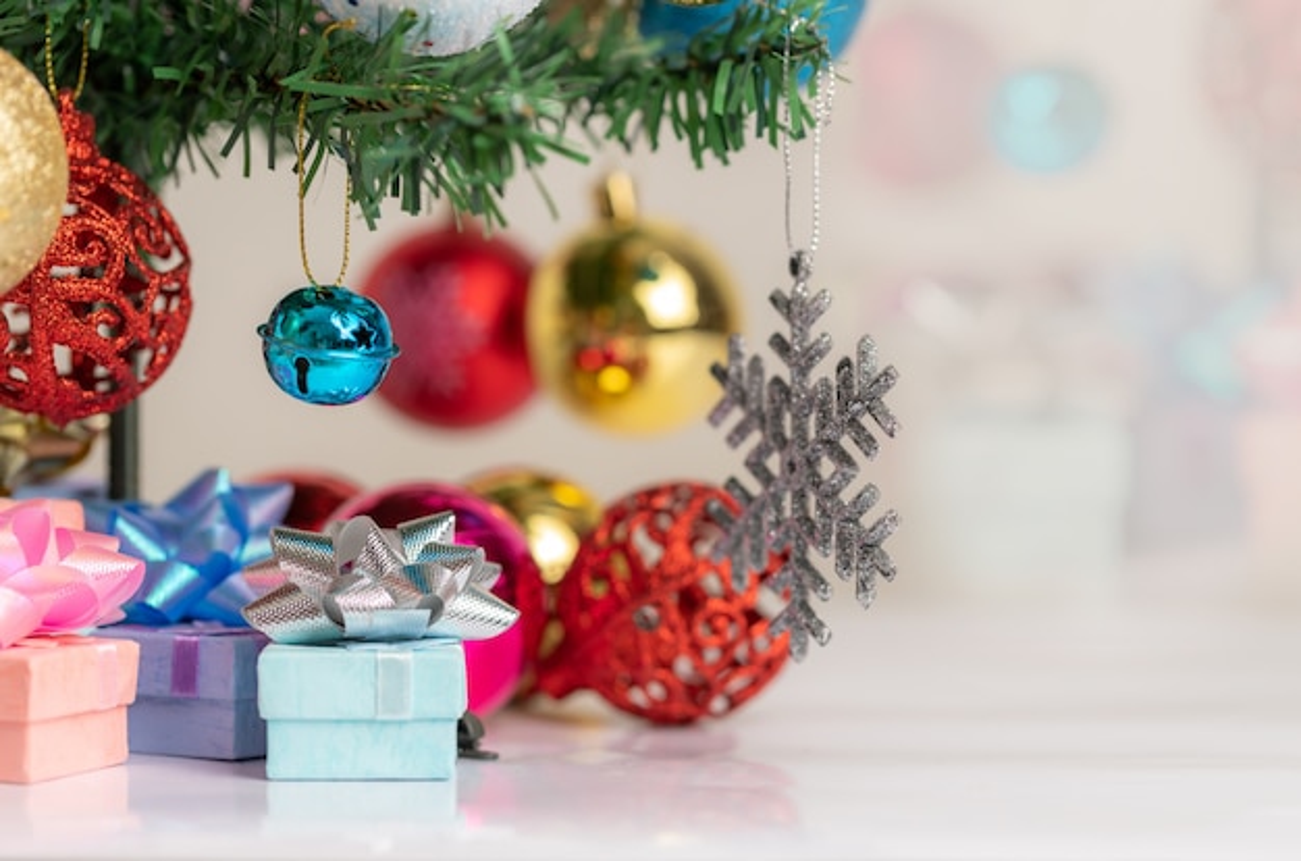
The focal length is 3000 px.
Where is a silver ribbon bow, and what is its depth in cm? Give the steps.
Location: (379, 585)
Endpoints: (244, 608), (491, 585)
Apparent size = sqrt((491 - 244)^2 + (608 - 585)^2) = 248 px
Physical size: about 5.6 cm
Depth = focal length * physical size / apparent size = 3000 * 5.6 / 248 = 67.7 cm
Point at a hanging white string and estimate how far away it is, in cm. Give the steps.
Location: (817, 159)
Endpoints: (803, 279), (805, 21)
Apparent size = sqrt((805 - 803)^2 + (279 - 21)^2) = 258 px
Physical size: about 6.3 cm
Depth = focal length * physical size / apparent size = 3000 * 6.3 / 258 = 73.3 cm
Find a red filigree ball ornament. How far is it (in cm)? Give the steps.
Location: (661, 614)
Endpoints: (630, 496), (693, 720)
Apparent size = sqrt((693 - 630)^2 + (720 - 496)^2) = 233 px
Physical size: about 5.9 cm
Depth = focal length * physical size / apparent size = 3000 * 5.9 / 233 = 76.0 cm
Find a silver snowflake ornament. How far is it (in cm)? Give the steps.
Location: (805, 464)
Endpoints: (801, 252), (805, 651)
Apparent size = sqrt((805 - 801)^2 + (651 - 252)^2) = 399 px
Physical size: about 9.6 cm
Depth = focal length * physical size / apparent size = 3000 * 9.6 / 399 = 72.2 cm
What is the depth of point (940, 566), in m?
1.191
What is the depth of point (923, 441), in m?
1.193
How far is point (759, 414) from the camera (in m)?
0.740
